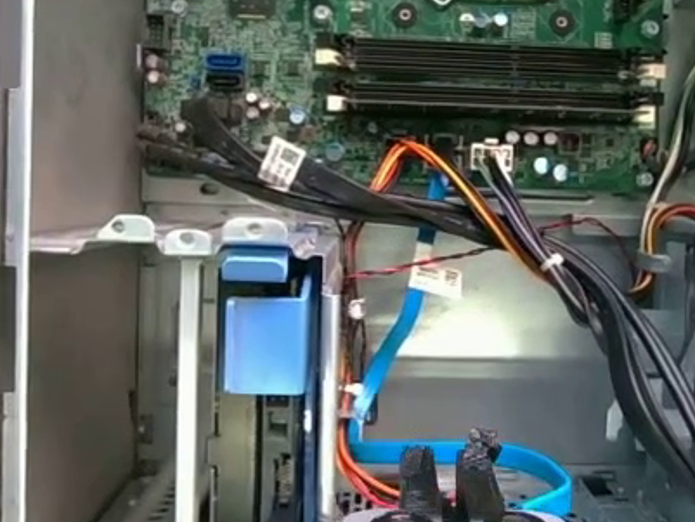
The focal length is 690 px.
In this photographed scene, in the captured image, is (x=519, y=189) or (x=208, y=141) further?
(x=519, y=189)

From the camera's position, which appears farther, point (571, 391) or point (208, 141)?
point (571, 391)

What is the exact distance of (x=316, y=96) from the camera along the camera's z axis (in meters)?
0.317

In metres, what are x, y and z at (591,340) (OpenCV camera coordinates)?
(0.125, 0.041, 0.345)

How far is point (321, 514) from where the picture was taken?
0.205m

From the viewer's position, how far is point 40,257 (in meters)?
0.241

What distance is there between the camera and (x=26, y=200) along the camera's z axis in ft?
0.580

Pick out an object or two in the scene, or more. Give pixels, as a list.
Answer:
- blue flat cable [399, 330]

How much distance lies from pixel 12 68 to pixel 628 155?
0.858 ft

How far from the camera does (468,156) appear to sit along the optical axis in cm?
29.9

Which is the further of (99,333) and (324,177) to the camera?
(99,333)

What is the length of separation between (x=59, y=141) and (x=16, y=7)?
0.264ft

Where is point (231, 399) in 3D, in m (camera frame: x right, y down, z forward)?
(-0.031, 0.038, 0.195)

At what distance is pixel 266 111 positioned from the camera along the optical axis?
316 millimetres

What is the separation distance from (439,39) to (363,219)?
0.346ft

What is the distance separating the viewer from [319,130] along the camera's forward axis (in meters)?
0.319

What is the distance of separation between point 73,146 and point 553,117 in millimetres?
205

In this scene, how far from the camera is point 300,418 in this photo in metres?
0.197
